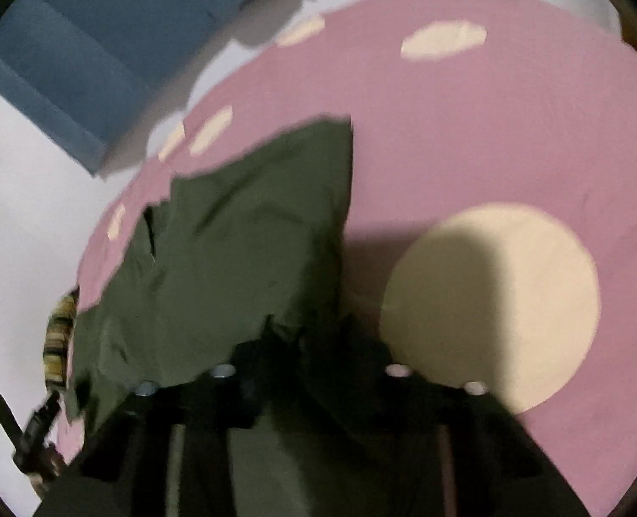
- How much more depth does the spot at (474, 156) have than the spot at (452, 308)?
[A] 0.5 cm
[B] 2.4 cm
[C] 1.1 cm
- [B]
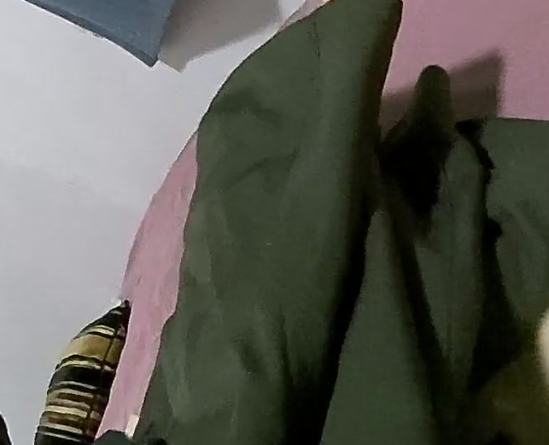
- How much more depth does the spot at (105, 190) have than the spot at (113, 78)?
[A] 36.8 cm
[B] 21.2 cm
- [A]
